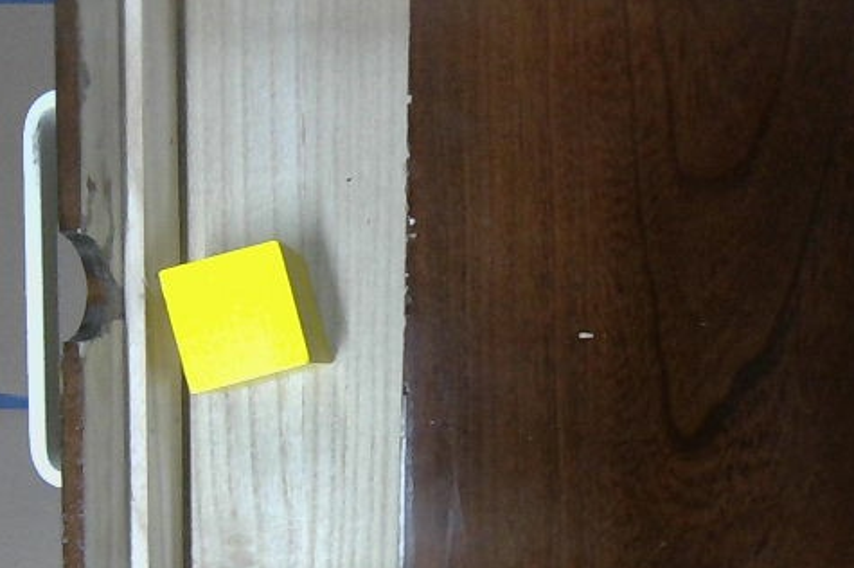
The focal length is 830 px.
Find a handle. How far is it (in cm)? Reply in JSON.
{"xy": [38, 141], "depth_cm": 34.4}
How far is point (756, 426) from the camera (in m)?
0.293
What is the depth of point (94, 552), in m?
0.321
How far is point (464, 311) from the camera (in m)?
0.289
